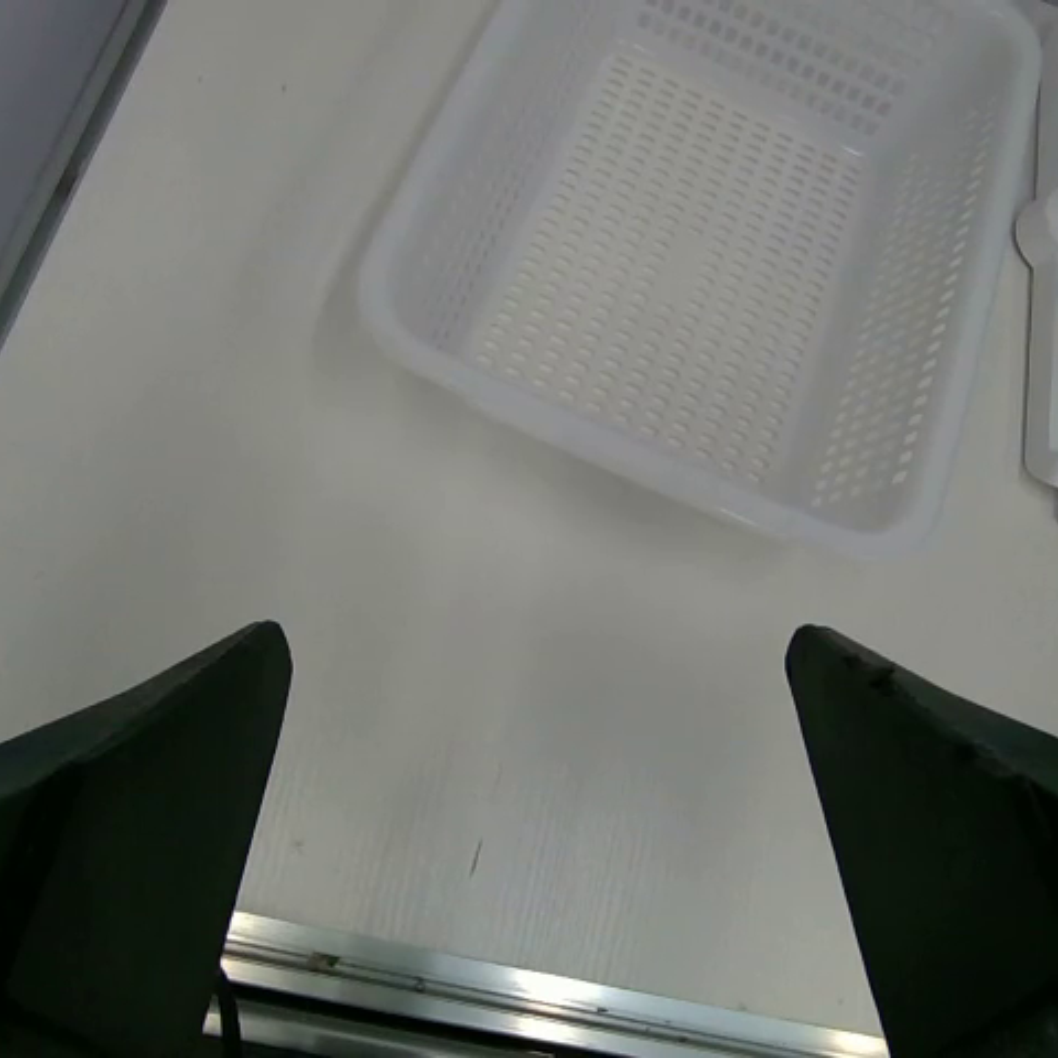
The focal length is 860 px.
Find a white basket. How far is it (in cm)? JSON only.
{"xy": [693, 236], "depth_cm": 50.1}
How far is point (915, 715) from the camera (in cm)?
10.3
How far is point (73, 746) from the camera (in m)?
0.091
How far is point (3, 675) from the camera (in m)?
0.372
